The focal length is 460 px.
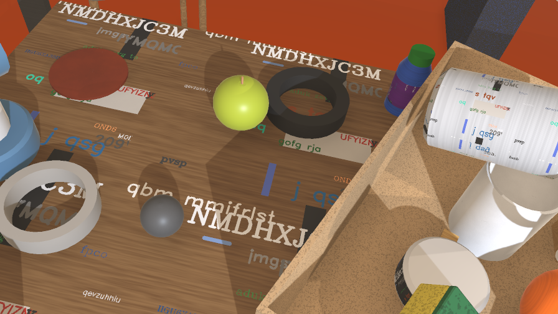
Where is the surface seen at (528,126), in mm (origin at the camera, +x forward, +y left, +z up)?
(392, -213, 26)

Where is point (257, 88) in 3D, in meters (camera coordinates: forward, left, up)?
(0.545, 0.025, 0.081)

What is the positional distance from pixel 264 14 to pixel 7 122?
6.586 feet

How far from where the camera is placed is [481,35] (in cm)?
201.3

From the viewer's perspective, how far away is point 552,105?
1.278ft

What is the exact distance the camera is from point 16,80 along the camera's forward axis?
0.592 m

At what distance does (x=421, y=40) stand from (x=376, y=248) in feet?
6.886

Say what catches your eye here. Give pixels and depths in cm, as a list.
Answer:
- can (442, 270): 44.3 cm
- coaster (88, 74): 60.7 cm

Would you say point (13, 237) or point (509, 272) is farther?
point (509, 272)

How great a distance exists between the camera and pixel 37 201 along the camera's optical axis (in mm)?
485

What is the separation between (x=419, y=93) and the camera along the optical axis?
0.477 meters

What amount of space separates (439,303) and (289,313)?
0.157m

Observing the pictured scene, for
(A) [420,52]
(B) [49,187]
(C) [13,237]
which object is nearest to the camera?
(C) [13,237]

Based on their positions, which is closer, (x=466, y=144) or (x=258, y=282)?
(x=466, y=144)

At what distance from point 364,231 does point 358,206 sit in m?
0.029

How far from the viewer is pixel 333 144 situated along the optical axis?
0.581 meters

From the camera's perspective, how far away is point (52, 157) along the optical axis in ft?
1.713

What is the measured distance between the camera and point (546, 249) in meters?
0.513
